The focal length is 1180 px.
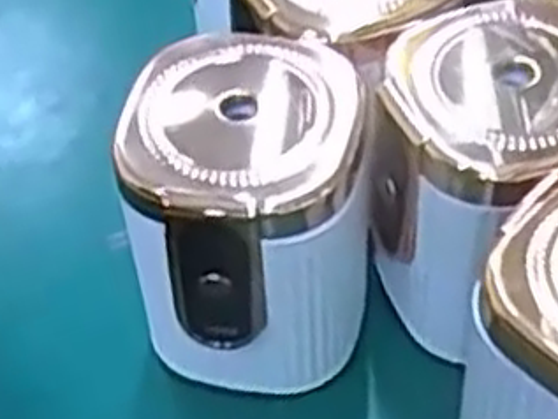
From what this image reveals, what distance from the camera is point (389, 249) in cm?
29.0

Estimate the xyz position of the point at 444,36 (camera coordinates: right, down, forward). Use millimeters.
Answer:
(38, -40, 275)

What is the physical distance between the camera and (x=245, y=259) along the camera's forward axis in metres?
0.26

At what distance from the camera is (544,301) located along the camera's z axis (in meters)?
0.23

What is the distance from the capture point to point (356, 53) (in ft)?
0.94

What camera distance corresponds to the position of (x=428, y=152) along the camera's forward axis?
0.848 ft

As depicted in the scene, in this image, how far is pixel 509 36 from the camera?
0.28 m

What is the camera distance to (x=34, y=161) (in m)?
0.37

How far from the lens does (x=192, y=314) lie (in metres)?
0.27

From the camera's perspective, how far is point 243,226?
251 mm

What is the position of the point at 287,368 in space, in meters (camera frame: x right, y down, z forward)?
(0.002, 0.040, 0.295)
